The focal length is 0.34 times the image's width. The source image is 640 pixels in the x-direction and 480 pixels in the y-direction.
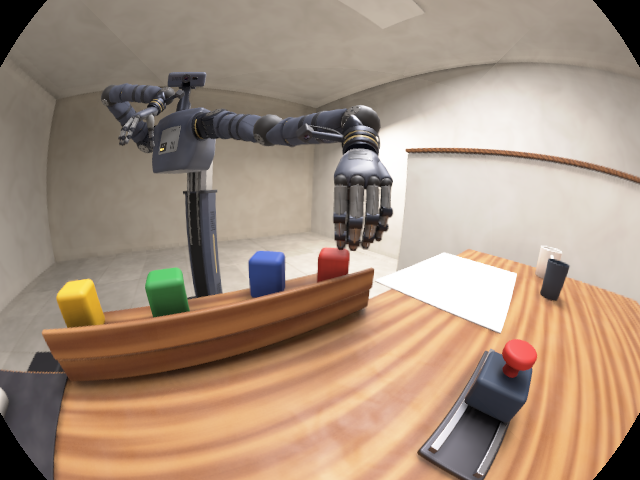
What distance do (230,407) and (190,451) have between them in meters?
0.061

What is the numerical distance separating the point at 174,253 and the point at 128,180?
142.1cm

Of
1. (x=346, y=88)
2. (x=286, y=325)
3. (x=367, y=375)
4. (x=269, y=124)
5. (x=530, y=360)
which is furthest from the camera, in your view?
(x=346, y=88)

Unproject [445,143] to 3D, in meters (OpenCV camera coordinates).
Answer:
(1.527, -1.174, 2.185)

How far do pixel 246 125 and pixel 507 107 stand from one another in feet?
8.735

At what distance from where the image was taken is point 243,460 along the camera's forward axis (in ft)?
0.322

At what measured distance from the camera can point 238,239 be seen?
147.90 inches

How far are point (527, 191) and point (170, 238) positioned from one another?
4179 mm

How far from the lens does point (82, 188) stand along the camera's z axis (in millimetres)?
1862

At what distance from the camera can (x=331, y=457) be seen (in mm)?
109

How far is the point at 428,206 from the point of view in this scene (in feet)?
4.100

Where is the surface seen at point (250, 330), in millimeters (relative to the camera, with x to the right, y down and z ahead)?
(-77, 100, 219)

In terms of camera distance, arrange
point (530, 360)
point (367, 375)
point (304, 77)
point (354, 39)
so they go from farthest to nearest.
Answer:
1. point (304, 77)
2. point (354, 39)
3. point (367, 375)
4. point (530, 360)

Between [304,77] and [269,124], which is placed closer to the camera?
[269,124]

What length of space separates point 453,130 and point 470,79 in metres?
0.748

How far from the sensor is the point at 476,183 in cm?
97.4

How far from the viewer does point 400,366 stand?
213 millimetres

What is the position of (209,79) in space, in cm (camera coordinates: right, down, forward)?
(-171.2, -248.6, 244.7)

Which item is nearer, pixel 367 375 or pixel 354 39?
pixel 367 375

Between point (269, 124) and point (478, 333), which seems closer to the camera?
point (478, 333)

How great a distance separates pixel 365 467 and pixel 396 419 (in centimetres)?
5.7

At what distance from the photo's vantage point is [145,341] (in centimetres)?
14.6

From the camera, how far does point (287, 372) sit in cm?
20.5
